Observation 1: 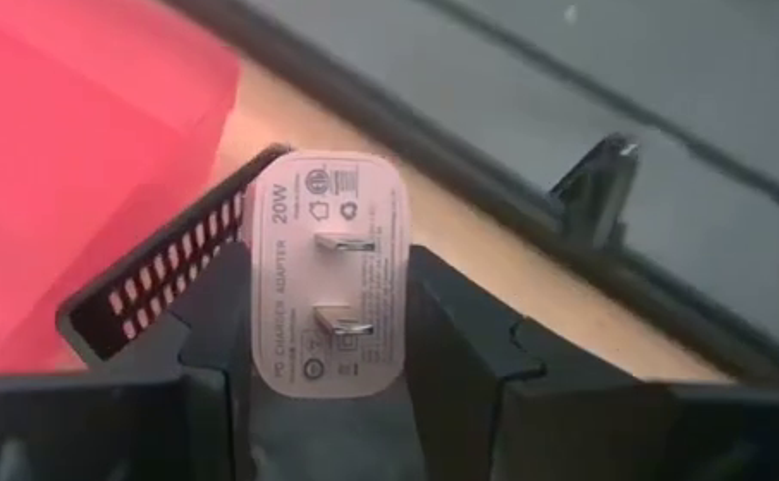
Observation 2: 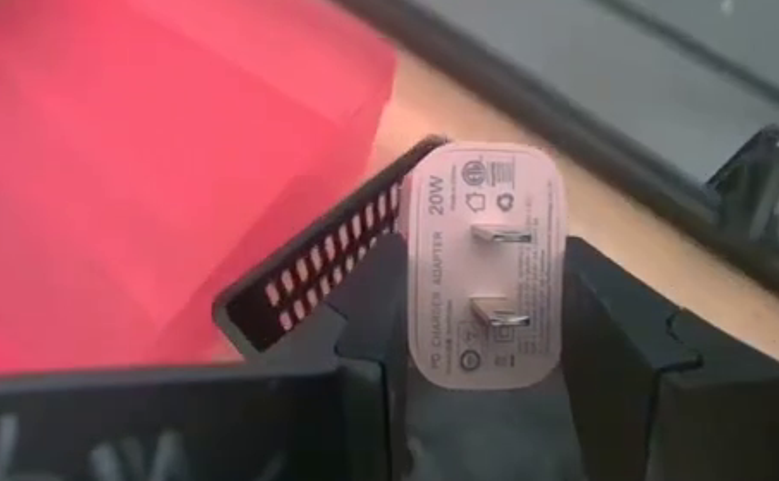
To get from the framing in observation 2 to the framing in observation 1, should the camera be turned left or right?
Right

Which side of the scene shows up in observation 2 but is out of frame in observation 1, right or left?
Left

